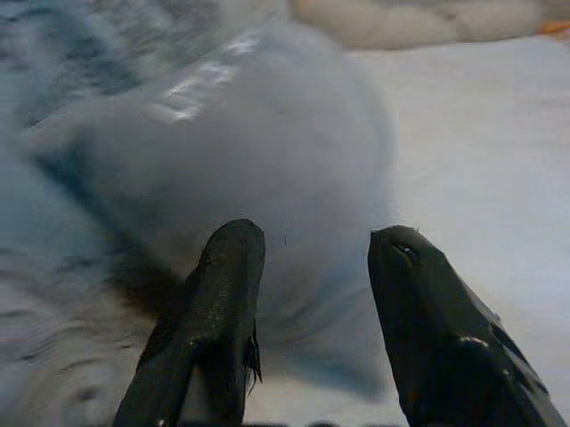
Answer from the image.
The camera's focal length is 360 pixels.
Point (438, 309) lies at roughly 64 millimeters from the camera.
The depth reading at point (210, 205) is 212 millimeters.
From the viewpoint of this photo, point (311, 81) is 304 millimeters away.
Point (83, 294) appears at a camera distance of 205 millimeters.
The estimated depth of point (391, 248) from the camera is 85 millimeters.
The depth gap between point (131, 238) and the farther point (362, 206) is 48 millimeters.
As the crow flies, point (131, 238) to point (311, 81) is 194 millimeters.
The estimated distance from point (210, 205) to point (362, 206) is 107 millimeters.
